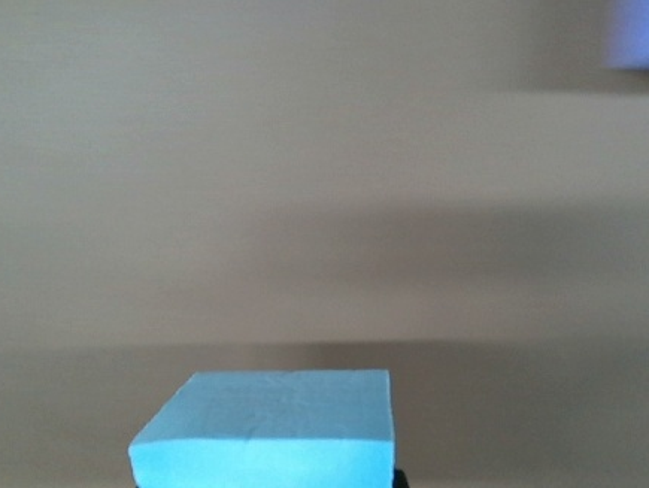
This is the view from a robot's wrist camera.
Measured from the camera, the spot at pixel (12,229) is 24.8 centimetres away.
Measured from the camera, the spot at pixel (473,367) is 25.1 centimetres away.
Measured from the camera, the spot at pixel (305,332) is 25.1 centimetres away.
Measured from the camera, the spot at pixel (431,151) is 23.9 centimetres away.
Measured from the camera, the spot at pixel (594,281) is 24.5 centimetres away.
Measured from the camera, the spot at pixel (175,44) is 23.6 centimetres away.
